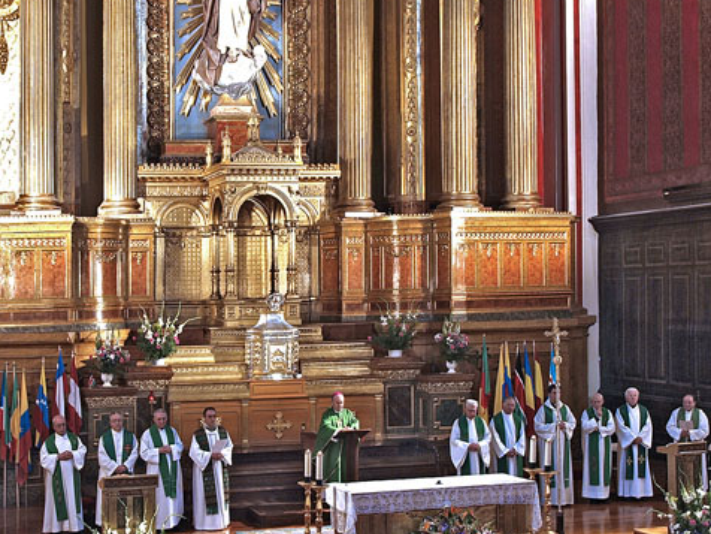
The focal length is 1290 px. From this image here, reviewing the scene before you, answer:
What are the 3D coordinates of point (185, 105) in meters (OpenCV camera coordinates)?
(-2.56, -2.44, 19.38)

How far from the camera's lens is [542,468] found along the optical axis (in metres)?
13.2

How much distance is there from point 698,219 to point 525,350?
3.06 m

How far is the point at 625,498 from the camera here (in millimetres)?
16109

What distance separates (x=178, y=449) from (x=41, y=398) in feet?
6.49

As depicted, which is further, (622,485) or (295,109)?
(295,109)

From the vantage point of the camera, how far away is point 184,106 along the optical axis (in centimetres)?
1938

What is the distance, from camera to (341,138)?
1936cm

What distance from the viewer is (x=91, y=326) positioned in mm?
17388

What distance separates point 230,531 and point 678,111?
8.67 m

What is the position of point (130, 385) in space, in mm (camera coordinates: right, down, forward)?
(-2809, 1474, 16045)

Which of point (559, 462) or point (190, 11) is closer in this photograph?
point (559, 462)

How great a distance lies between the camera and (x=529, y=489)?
12576mm

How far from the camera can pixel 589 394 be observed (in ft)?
65.2

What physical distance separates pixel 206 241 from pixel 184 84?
2442 millimetres

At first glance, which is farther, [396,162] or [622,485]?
[396,162]

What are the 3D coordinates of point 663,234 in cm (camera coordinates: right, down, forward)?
(438, -47, 1835)

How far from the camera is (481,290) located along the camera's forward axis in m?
18.6

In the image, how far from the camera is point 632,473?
1614cm

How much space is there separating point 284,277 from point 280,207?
108cm

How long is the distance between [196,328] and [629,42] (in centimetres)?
775
